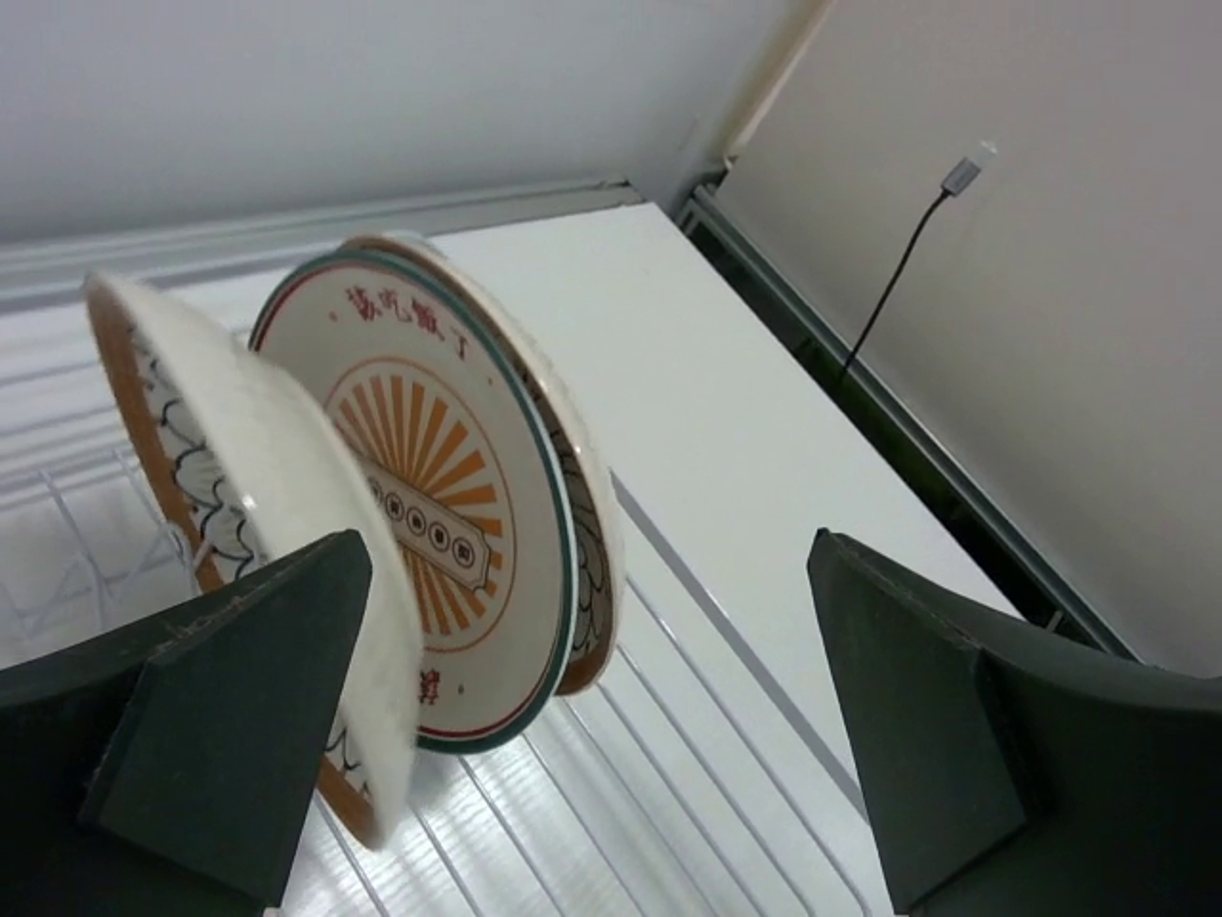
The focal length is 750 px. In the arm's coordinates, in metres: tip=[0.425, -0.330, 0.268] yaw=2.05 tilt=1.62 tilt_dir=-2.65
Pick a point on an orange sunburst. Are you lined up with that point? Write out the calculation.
Orange sunburst: pixel (430, 516)
Spot straight below the gripper: (363, 869)
Offset right in the image: about -0.017 m, ignoring height (the point only appears right of the landing spot because of the viewpoint)
Offset up in the image: about 0.090 m
Image right, in the arm's axes = (cos(yaw), sin(yaw)) = (cos(2.05), sin(2.05)) = (-0.461, 0.887)
Image up, in the arm's axes = (-sin(yaw), cos(yaw)) = (-0.887, -0.461)
Move = offset right * image right + offset up * image up = -0.017 * (-0.461, 0.887) + 0.090 * (-0.887, -0.461) = (-0.072, -0.057) m
Goal = tip + move = (0.425, -0.330) + (-0.072, -0.057) = (0.353, -0.387) m
Length of the move = sqrt((-0.072)^2 + (-0.057)^2) = 0.092 m
Lined up (within 0.02 m)? 0.092 >= 0.02, so no
